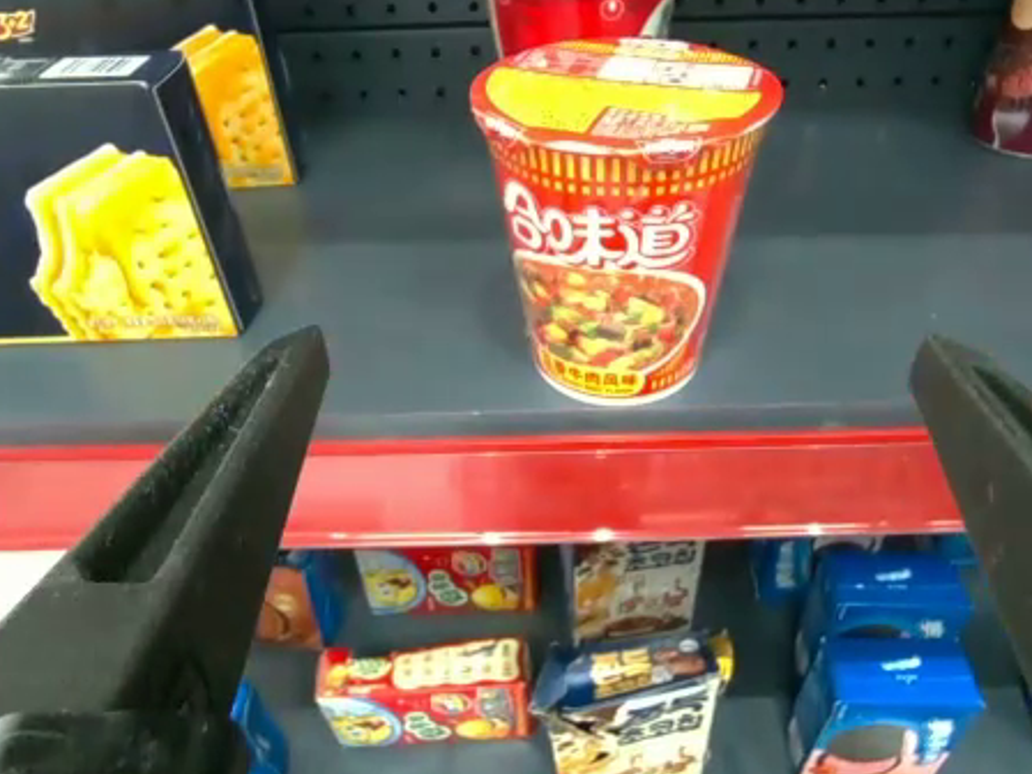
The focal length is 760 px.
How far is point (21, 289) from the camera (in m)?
0.270
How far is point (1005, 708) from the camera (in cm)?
55.9
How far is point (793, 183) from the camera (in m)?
0.380
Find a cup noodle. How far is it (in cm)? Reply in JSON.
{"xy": [618, 217], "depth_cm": 20.4}
